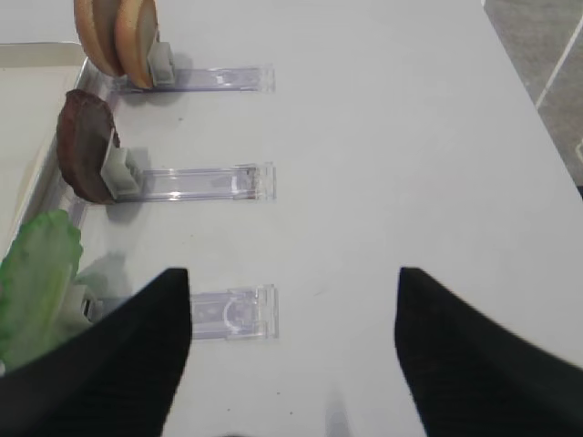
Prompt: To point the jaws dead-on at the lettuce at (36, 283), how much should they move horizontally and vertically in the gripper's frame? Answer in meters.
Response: Left by 0.148 meters, then down by 0.070 meters.

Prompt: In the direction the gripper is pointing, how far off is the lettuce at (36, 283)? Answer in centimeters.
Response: About 12.1 centimeters.

